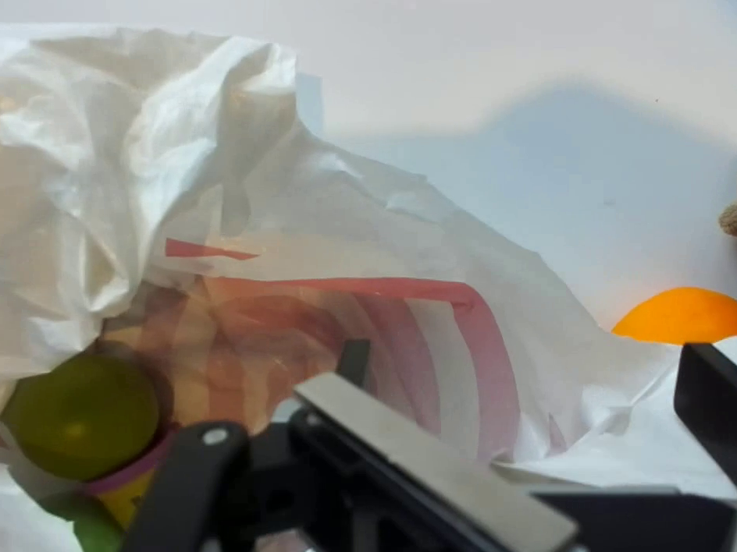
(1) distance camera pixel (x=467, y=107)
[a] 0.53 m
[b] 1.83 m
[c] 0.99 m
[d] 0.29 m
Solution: [d]
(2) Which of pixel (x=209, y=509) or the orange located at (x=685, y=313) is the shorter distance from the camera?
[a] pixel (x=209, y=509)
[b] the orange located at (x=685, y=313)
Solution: [a]
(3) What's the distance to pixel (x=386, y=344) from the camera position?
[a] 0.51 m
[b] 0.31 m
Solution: [b]
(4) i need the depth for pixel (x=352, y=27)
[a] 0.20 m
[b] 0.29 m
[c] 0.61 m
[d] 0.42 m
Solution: [b]
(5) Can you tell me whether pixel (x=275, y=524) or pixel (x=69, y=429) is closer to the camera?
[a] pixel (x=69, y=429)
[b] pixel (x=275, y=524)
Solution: [b]
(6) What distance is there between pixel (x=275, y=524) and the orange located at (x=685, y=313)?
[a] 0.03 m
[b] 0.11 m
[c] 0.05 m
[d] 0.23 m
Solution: [d]
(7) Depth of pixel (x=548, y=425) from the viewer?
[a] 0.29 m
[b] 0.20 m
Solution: [a]
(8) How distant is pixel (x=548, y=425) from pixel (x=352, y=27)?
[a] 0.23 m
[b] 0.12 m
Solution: [a]
